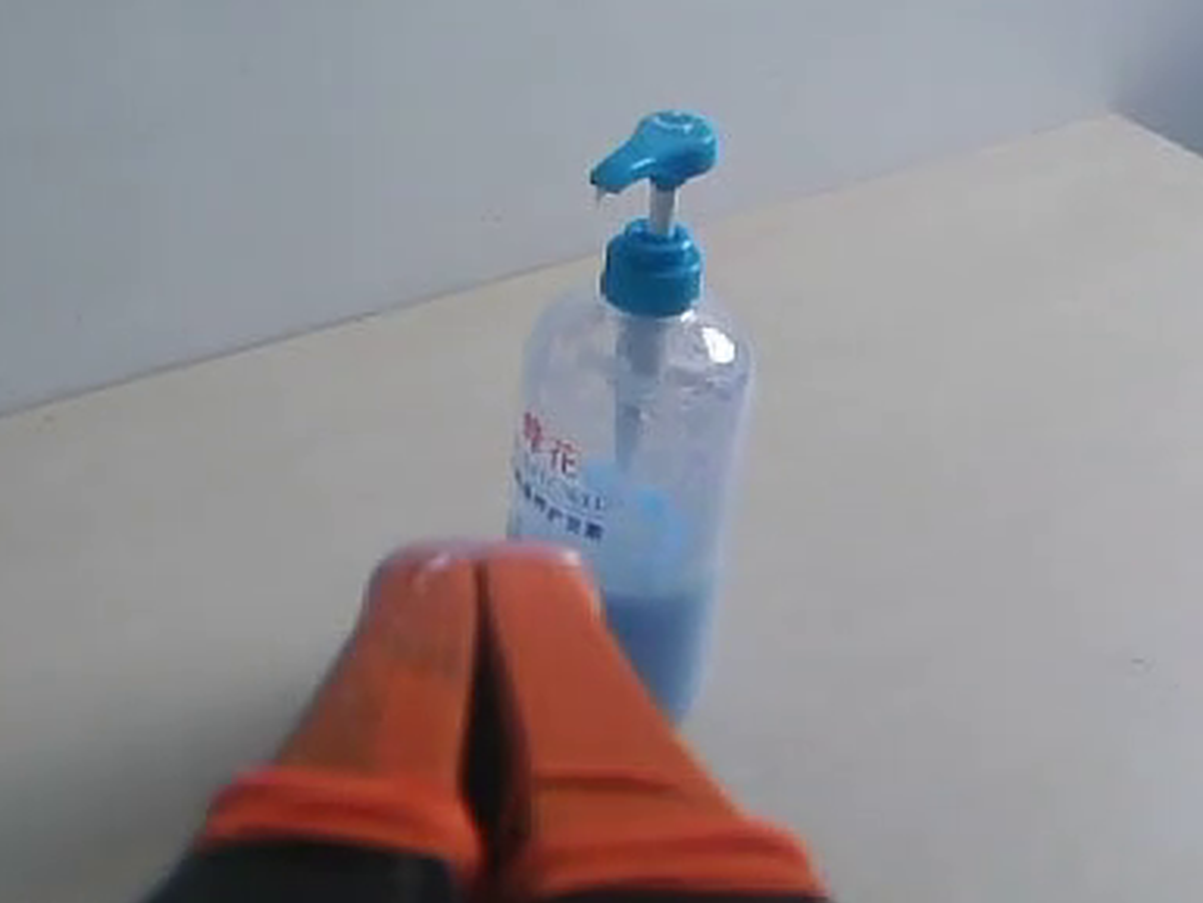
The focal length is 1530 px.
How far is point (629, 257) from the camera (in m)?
0.520
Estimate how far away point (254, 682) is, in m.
0.636
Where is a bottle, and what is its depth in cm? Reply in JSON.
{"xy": [638, 373], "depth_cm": 52.0}
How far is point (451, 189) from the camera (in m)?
0.842
